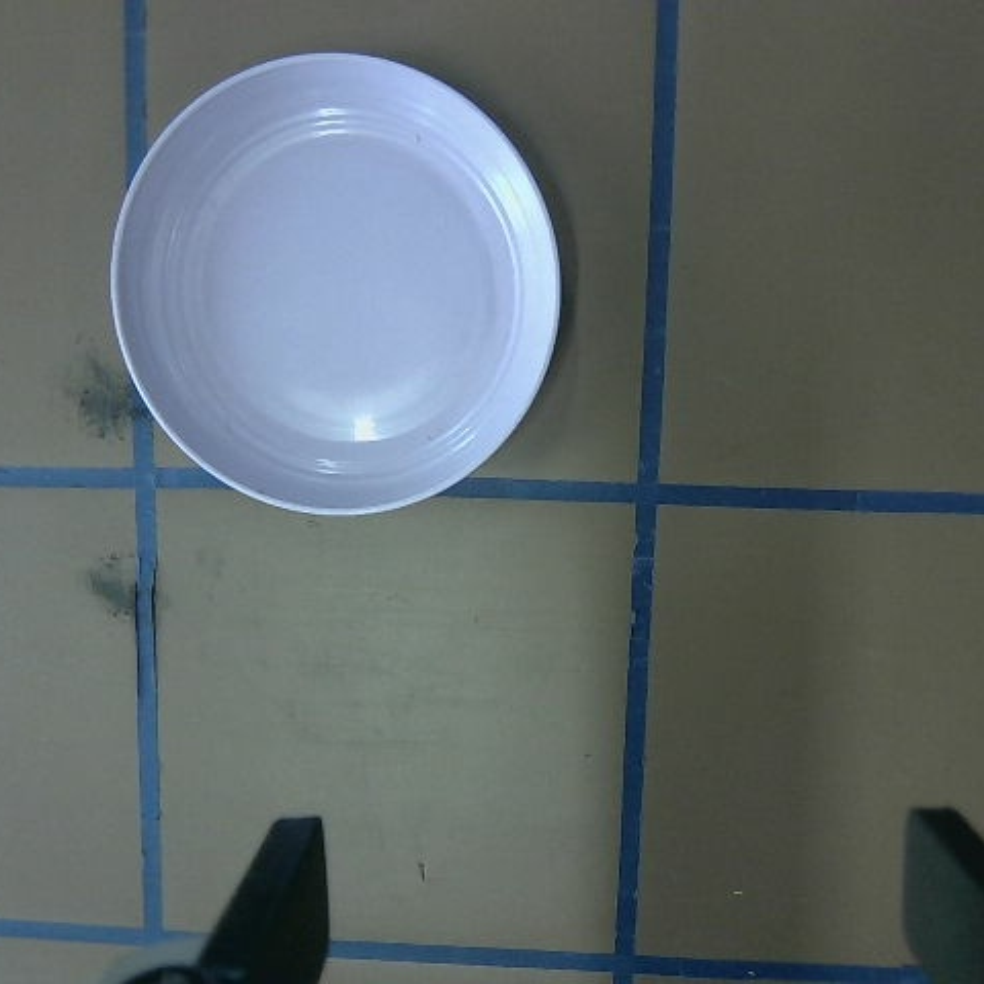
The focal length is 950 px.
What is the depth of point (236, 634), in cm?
46.1
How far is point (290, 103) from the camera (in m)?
0.415
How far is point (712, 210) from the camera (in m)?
0.427
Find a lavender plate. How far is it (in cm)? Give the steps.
Position in the image: (339, 283)
Edge pixels: (336, 54), (336, 515)
Span in pixels = 515 - 54 = 461 px
Physical span ≈ 19.9 cm
Distance = focal length · physical span / span in pixels = 950 · 19.9 / 461 = 41.0 cm
